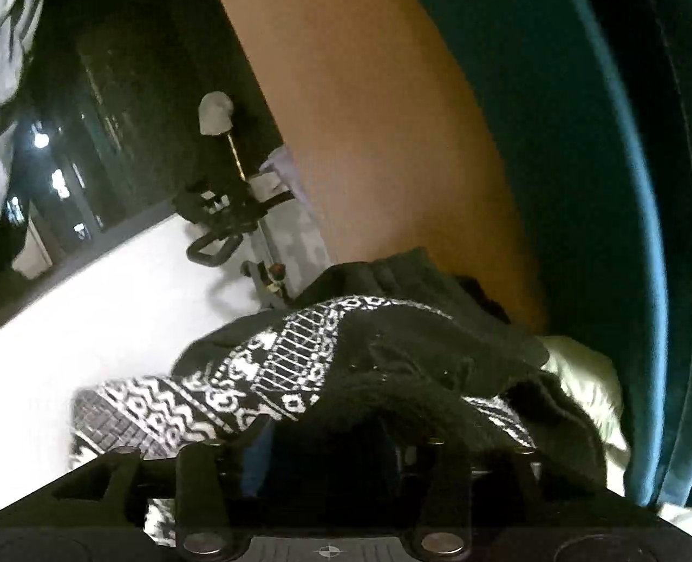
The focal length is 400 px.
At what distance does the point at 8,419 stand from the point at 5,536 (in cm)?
166.7

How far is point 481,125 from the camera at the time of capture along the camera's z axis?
0.249m

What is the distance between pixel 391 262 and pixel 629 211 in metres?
0.199

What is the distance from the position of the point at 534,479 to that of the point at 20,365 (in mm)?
1684

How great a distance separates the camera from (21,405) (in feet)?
3.702

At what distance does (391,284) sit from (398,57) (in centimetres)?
17.6

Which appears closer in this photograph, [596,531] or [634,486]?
[596,531]

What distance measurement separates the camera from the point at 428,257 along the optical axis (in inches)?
12.92

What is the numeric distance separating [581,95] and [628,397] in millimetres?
207

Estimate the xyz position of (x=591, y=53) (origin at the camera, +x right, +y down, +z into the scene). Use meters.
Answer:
(0.115, -0.111, 0.143)

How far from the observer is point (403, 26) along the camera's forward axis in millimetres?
241

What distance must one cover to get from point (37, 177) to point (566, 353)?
192.0 cm

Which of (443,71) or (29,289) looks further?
(29,289)

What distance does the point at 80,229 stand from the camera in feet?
4.845

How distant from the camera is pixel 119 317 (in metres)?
1.464

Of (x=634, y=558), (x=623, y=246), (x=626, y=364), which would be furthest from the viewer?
(x=626, y=364)

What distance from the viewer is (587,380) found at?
0.243 meters

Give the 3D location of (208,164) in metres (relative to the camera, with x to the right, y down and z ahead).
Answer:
(-0.636, -0.564, 1.789)

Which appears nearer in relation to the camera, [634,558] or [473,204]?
[634,558]

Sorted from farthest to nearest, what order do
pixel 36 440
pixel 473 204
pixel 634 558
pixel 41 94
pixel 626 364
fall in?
pixel 41 94 → pixel 36 440 → pixel 473 204 → pixel 626 364 → pixel 634 558

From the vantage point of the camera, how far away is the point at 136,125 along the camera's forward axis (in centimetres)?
164.2

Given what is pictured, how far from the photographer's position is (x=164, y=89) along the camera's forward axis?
171.6 centimetres

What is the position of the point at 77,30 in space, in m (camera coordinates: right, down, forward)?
(-1.281, -1.307, 1.392)
